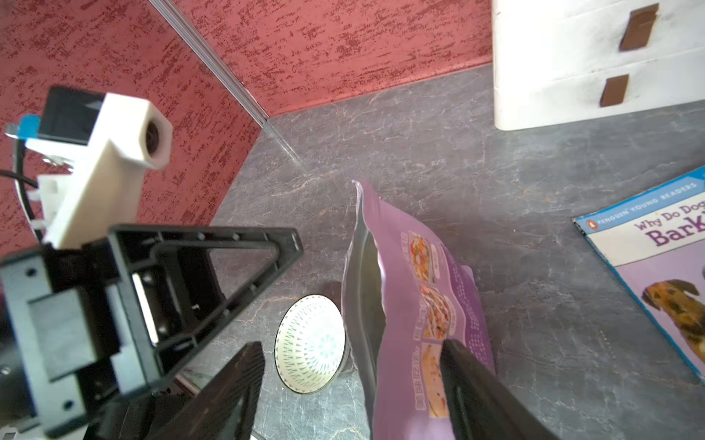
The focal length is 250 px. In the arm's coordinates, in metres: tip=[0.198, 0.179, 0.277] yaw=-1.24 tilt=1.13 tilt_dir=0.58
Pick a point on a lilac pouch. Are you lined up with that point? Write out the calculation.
Lilac pouch: at (395, 347)
Going straight down, the gripper lands at: (395, 369)
Gap right in the image ~ 0.000 m
Gap up in the image ~ 0.010 m
Image right, in the arm's axes = (cos(yaw), sin(yaw)) = (cos(-1.24), sin(-1.24)) = (0.325, -0.946)
Image up, in the arm's axes = (-sin(yaw), cos(yaw)) = (0.946, 0.325)
Move = gap right * image right + gap up * image up = 0.000 * (0.325, -0.946) + 0.010 * (0.946, 0.325) = (0.009, 0.003) m
New position = tip + move = (0.198, 0.179) + (0.009, 0.003) = (0.207, 0.182) m
Length of the move = sqrt(0.009**2 + 0.003**2) = 0.009 m
Lined up (within 0.02 m)? 0.009 < 0.02, so yes
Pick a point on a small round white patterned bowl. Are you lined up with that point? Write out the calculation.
Small round white patterned bowl: at (312, 350)
Going straight down, the gripper lands at: (395, 369)
Gap right in the image ~ -0.193 m
Gap up in the image ~ 0.043 m
Image right, in the arm's axes = (cos(yaw), sin(yaw)) = (cos(-1.24), sin(-1.24)) = (0.325, -0.946)
Image up, in the arm's axes = (-sin(yaw), cos(yaw)) = (0.946, 0.325)
Move = gap right * image right + gap up * image up = -0.193 * (0.325, -0.946) + 0.043 * (0.946, 0.325) = (-0.022, 0.197) m
New position = tip + move = (0.198, 0.179) + (-0.022, 0.197) = (0.176, 0.376) m
Length of the move = sqrt((-0.022)**2 + 0.197**2) = 0.198 m
Lined up (within 0.02 m)? 0.198 >= 0.02, so no
